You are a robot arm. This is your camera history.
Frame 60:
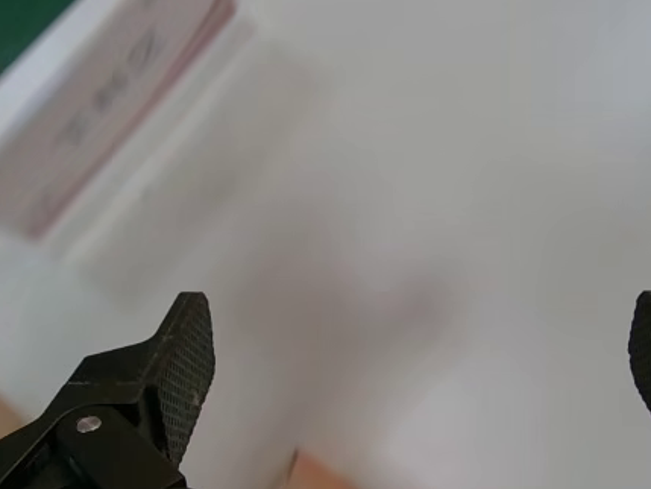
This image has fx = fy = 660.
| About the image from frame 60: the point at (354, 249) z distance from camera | 33.0 centimeters |
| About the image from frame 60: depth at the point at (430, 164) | 33.7 centimeters |
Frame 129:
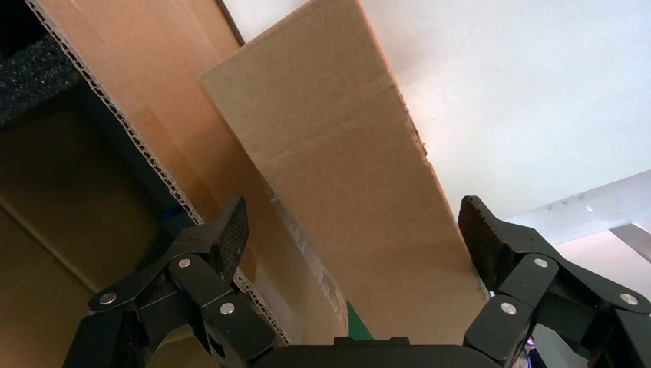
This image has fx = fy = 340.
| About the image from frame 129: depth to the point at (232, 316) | 8.5 centimeters |
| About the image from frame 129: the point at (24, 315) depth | 34.2 centimeters |
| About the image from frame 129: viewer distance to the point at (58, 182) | 40.1 centimeters |
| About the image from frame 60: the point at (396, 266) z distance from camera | 32.9 centimeters |
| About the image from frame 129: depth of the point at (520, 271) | 9.9 centimeters |
